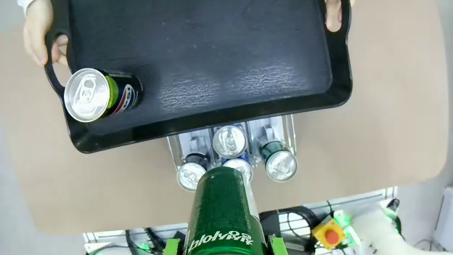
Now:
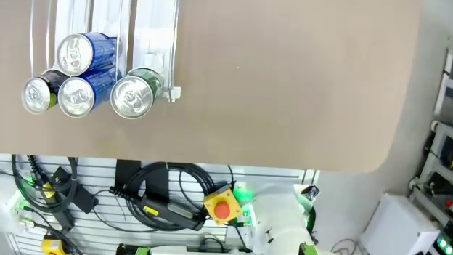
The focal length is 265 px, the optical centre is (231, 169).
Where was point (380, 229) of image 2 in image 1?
[450, 223]
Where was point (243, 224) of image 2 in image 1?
[347, 245]
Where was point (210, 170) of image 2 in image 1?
[312, 207]
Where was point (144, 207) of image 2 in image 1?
hidden
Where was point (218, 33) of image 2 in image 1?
hidden
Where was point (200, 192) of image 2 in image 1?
[306, 226]
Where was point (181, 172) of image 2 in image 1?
[288, 213]
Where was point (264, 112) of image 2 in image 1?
[356, 151]
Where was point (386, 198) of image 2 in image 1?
[448, 192]
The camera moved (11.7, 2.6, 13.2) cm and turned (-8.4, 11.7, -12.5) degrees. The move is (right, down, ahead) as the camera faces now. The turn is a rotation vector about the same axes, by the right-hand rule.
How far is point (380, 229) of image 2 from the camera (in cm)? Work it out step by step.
Same point in image 1: (450, 223)
Lens distortion: too large to triangulate
Estimated depth ≈ 173.6 cm
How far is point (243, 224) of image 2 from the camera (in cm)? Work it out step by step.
Same point in image 1: (347, 245)
Lens distortion: too large to triangulate
Estimated depth ≈ 69.5 cm
